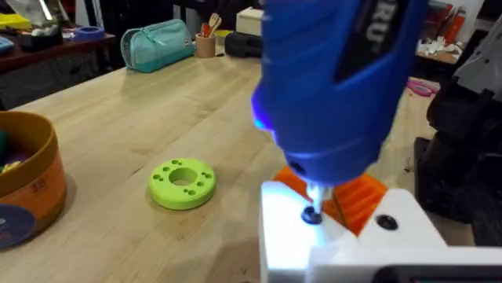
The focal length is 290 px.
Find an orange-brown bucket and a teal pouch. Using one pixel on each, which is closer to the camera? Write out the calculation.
Orange-brown bucket: pixel (28, 177), depth ≈ 28.0 cm
Teal pouch: pixel (157, 43), depth ≈ 72.5 cm
Depths: 28.0 < 72.5
Closer: orange-brown bucket
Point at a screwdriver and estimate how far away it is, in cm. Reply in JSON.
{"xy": [337, 87], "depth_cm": 9.5}
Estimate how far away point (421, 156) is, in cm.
47.7
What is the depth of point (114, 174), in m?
0.41
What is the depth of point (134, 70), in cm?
72.7
